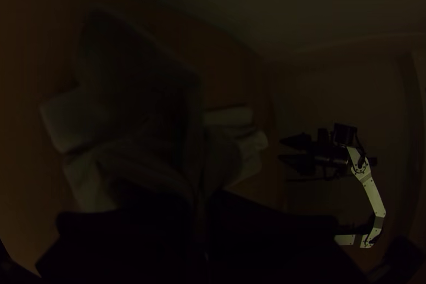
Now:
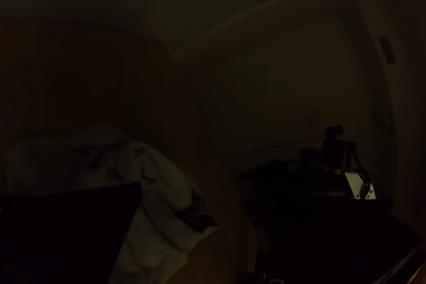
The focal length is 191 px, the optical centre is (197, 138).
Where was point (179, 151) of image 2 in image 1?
[261, 127]
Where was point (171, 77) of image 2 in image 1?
[262, 82]
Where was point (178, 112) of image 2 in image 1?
[264, 105]
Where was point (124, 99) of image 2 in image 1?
[243, 88]
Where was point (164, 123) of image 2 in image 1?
[257, 108]
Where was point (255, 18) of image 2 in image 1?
[324, 52]
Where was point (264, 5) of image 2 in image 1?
[332, 43]
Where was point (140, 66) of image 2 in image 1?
[249, 71]
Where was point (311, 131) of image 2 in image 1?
hidden
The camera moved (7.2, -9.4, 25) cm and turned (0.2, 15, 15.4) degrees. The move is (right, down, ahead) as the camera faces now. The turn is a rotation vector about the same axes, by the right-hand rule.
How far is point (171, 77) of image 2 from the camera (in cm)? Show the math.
In image 1: (262, 82)
Lens distortion: too large to triangulate
Depth ≈ 48.2 cm
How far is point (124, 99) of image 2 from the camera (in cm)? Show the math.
In image 1: (243, 88)
Lens distortion: too large to triangulate
Depth ≈ 29.5 cm
